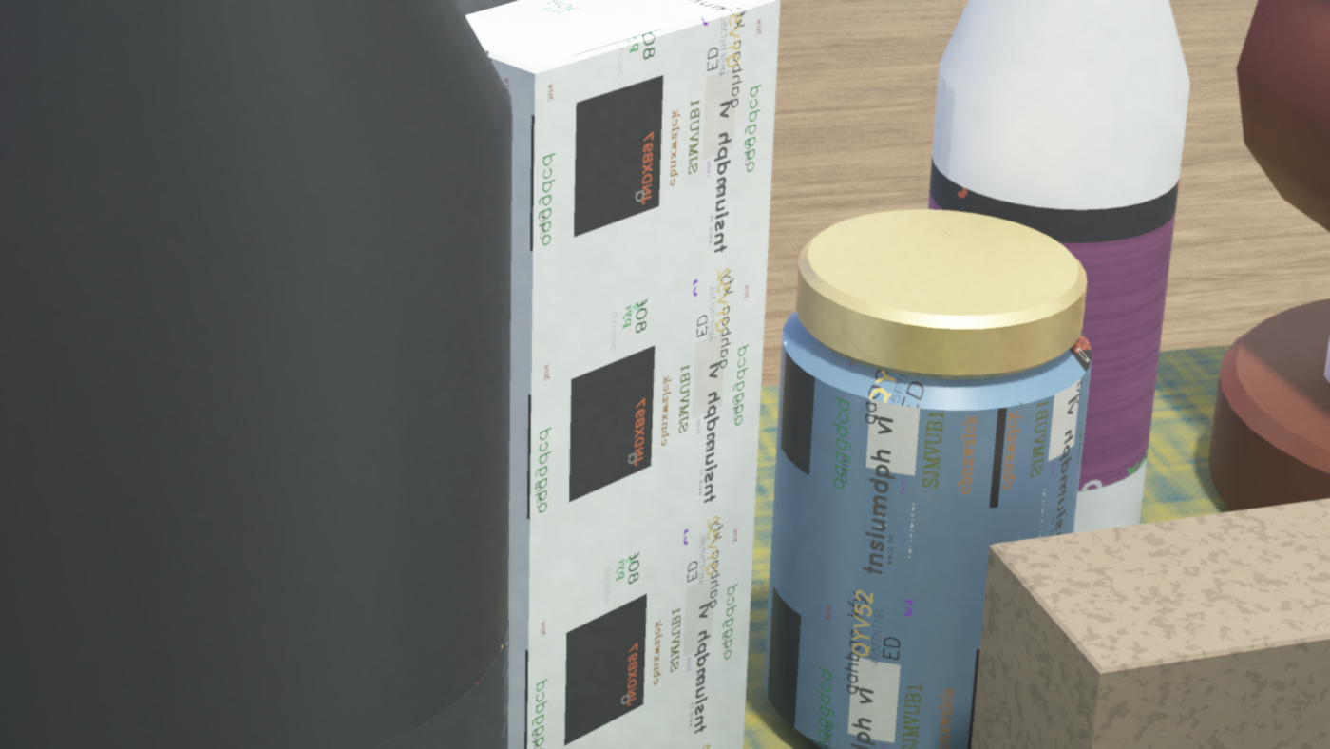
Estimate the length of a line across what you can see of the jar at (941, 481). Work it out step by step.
Actual span ≈ 6.8 cm
Edges: (775, 473), (1077, 489)
Span in pixels = √((1077 − 775)² + (489 − 473)²) = 302 px
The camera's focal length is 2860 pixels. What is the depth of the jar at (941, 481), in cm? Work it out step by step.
Depth = focal length × actual span / span in pixels = 2860 × 6.8 / 302 = 64.4 cm
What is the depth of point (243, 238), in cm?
34.1
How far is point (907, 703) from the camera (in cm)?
64.5
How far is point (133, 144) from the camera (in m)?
0.34
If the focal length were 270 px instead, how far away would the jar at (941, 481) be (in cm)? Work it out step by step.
Depth = focal length × actual span / span in pixels = 270 × 6.8 / 302 = 6.1 cm
